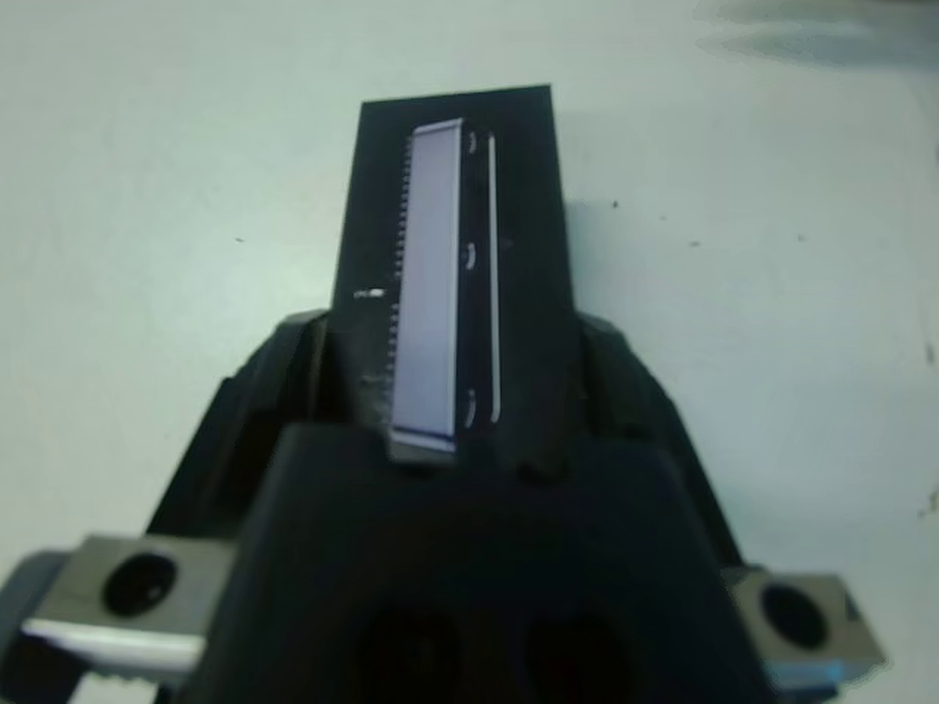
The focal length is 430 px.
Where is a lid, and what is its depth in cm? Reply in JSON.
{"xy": [442, 250], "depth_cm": 10.4}
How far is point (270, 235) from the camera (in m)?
0.188
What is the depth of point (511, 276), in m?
0.099
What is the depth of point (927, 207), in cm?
15.6
